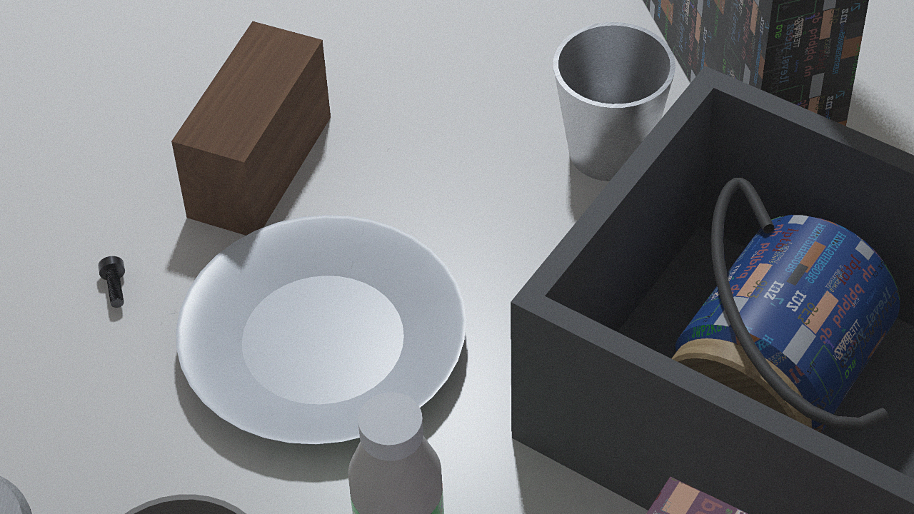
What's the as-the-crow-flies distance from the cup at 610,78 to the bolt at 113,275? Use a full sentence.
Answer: In the real scene, the cup at 610,78 and the bolt at 113,275 are separated by 32.5 cm, point to point.
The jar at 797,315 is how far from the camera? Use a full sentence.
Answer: The z-distance from the camera to the jar at 797,315 is 101.5 cm.
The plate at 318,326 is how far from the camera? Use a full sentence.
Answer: The plate at 318,326 has a depth from the camera of 112.9 cm.
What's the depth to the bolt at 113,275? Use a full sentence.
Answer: The bolt at 113,275 is at a depth of 114.8 cm.
